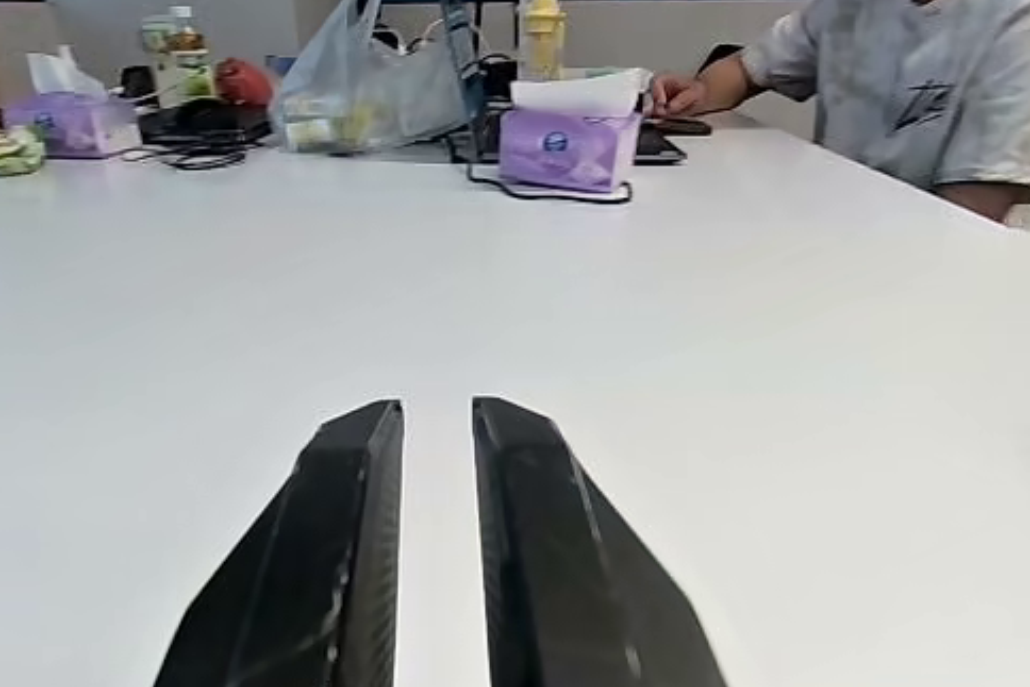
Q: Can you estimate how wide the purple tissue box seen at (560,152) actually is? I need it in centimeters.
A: 6.8 centimeters
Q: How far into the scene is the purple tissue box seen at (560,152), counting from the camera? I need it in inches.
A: 25.2 inches
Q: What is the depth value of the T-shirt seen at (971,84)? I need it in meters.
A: 0.785 meters
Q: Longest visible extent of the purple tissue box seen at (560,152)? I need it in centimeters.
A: 13.2 centimeters
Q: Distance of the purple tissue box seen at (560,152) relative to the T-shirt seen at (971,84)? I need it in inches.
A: 22.2 inches
